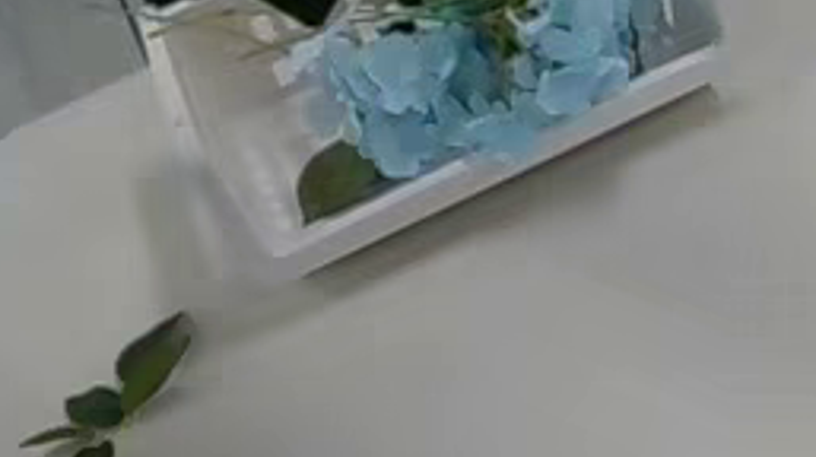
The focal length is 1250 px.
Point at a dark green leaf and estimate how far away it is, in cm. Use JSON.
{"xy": [341, 176], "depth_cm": 88.0}
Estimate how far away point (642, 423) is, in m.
0.642
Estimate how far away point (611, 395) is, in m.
0.663
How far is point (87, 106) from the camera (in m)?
1.149
